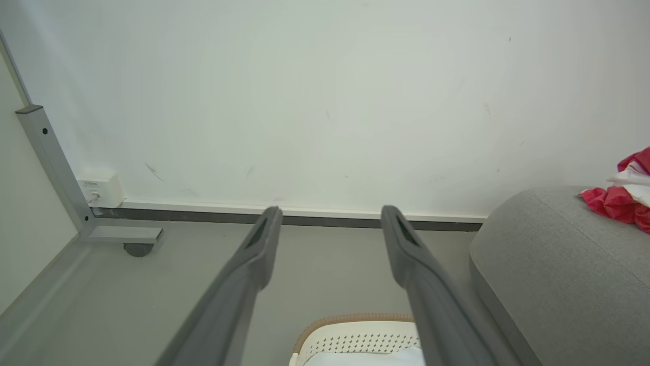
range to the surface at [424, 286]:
7 centimeters.
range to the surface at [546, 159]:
76 centimeters.
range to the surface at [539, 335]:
44 centimeters.
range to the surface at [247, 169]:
70 centimeters.
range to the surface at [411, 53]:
57 centimeters.
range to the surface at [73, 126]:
59 centimeters.
